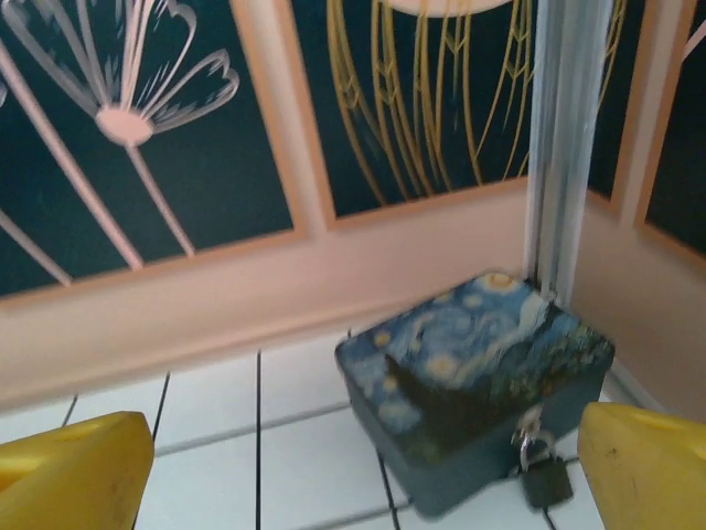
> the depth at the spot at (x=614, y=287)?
40.7 cm
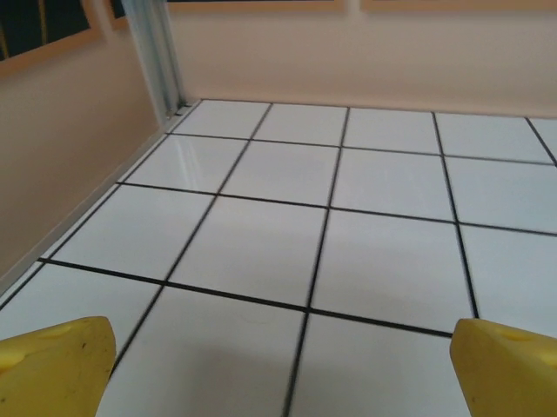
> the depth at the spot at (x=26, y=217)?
29.6 cm
